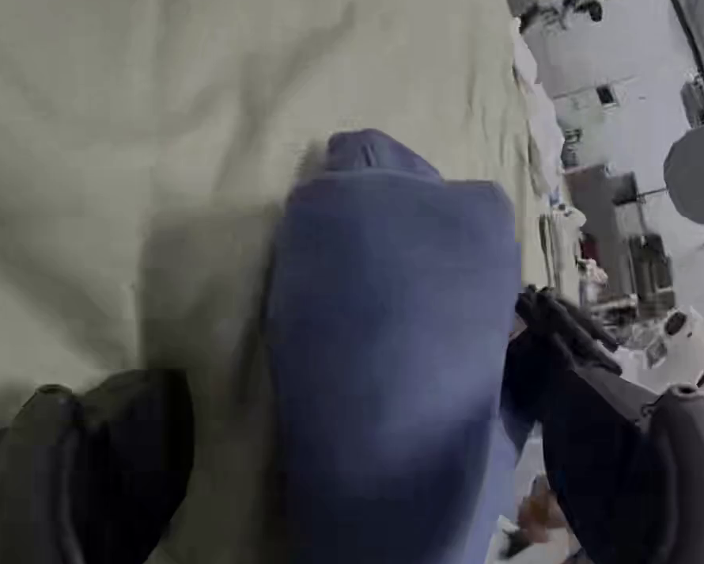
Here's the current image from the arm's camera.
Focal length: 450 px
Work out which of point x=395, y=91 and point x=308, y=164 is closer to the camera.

point x=308, y=164

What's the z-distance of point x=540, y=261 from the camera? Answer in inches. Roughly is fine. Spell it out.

twenty-two inches

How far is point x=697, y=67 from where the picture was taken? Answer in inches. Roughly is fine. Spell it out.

two hundred seventeen inches

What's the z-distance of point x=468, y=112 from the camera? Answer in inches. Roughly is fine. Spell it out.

fourteen inches

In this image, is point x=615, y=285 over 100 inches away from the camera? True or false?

true

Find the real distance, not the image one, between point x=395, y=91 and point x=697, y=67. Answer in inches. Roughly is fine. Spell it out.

three hundred thirty-five inches

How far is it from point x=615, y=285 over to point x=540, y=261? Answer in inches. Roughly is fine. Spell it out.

one hundred thirty-three inches

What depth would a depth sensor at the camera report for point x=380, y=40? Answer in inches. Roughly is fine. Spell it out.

nine inches

